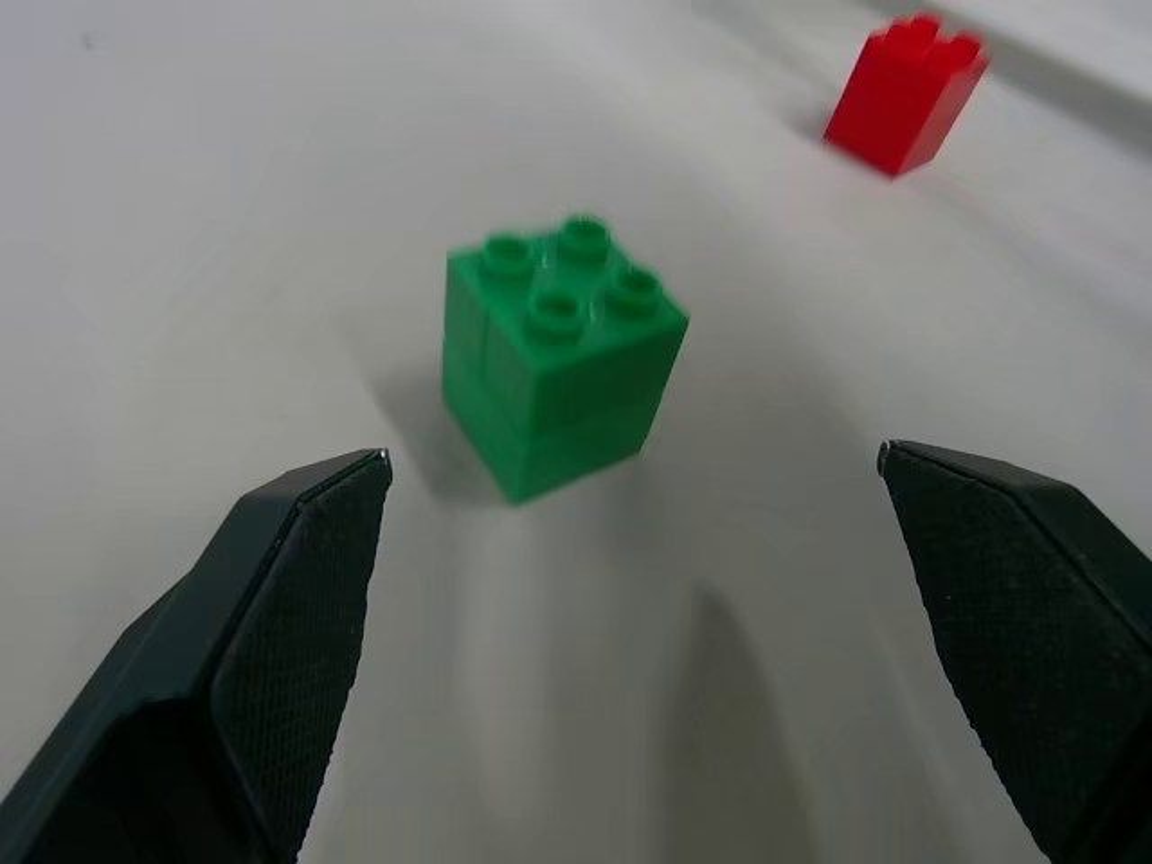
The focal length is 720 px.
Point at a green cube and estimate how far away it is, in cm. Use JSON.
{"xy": [562, 332], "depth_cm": 11.1}
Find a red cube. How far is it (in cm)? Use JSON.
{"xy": [913, 80], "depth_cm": 22.2}
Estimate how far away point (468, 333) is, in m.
0.125
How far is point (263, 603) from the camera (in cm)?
6.3
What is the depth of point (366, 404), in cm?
14.1
